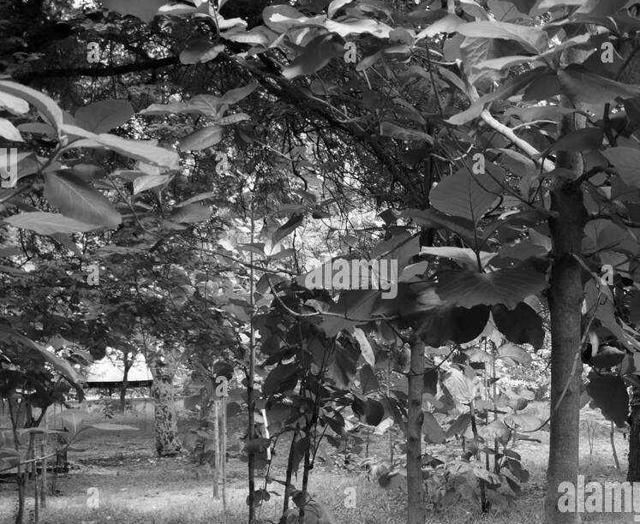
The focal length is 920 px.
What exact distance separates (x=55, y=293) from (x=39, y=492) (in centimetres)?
605

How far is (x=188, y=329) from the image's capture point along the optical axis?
6362 millimetres

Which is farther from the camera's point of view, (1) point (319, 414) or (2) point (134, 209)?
(1) point (319, 414)

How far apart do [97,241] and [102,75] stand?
1.11m

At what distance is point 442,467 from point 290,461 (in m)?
3.86

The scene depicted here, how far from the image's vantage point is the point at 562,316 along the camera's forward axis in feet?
4.15

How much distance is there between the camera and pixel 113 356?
8.67 meters

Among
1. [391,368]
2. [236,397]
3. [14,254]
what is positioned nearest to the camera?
[14,254]

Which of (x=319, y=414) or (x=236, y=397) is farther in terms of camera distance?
(x=236, y=397)

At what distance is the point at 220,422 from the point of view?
1011cm

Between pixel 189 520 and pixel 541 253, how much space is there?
842 centimetres

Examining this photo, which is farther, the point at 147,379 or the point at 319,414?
the point at 147,379

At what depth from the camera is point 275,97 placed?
4.65m

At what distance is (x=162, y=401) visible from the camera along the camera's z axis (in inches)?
601

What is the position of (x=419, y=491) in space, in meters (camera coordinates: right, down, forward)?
(0.42, 0.98, 3.89)

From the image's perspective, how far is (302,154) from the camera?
178 inches

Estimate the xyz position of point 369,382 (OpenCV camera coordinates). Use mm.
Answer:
(195, 472, 3585)

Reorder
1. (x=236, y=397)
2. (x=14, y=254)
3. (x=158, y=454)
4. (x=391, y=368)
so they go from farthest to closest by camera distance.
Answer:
(x=158, y=454)
(x=236, y=397)
(x=391, y=368)
(x=14, y=254)

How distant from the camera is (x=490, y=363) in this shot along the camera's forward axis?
9.63 metres

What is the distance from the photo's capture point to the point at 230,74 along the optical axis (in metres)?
4.41

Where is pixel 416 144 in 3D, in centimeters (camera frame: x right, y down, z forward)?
(33, -40, 313)

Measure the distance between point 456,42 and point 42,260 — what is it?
4.81 meters

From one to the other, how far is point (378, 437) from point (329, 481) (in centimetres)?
245
